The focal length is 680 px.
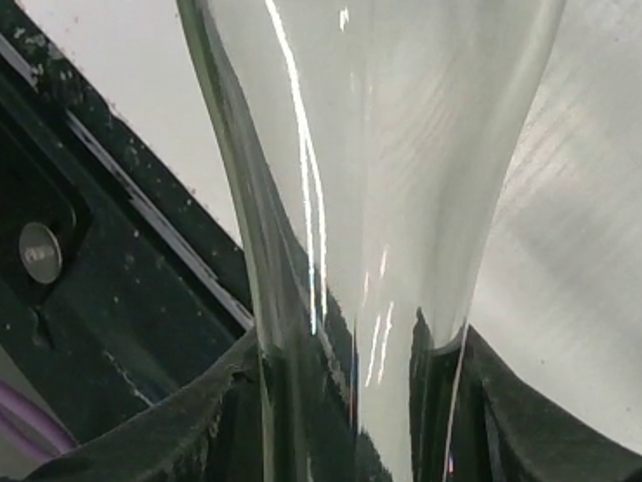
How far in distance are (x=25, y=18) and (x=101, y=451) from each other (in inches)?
11.82

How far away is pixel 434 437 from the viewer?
0.12 meters

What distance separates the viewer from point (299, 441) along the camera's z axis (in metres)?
0.12

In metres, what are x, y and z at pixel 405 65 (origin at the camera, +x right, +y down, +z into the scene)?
(0.024, -0.050, 0.194)

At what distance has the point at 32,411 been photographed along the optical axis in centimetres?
38.4

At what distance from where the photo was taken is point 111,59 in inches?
11.88

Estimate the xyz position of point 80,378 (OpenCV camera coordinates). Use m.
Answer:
(-0.120, 0.070, 0.355)

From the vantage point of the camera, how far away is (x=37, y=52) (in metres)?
0.34

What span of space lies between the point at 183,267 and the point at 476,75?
16.4 cm

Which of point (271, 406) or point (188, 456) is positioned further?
point (271, 406)

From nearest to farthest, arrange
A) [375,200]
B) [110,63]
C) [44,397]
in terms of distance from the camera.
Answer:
[375,200], [110,63], [44,397]

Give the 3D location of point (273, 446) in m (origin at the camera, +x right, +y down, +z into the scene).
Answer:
(-0.008, 0.036, 0.120)

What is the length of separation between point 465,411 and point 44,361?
0.32m

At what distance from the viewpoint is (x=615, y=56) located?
0.19 meters

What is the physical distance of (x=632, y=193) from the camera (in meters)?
0.19

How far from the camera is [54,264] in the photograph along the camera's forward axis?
0.34m

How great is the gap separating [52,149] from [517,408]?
293 millimetres

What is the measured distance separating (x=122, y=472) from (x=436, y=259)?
12.4 centimetres

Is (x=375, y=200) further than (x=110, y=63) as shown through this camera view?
No

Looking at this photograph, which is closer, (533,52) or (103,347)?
(533,52)

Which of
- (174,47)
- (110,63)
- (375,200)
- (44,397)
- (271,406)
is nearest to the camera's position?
(271,406)

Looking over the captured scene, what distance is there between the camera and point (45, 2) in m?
0.32
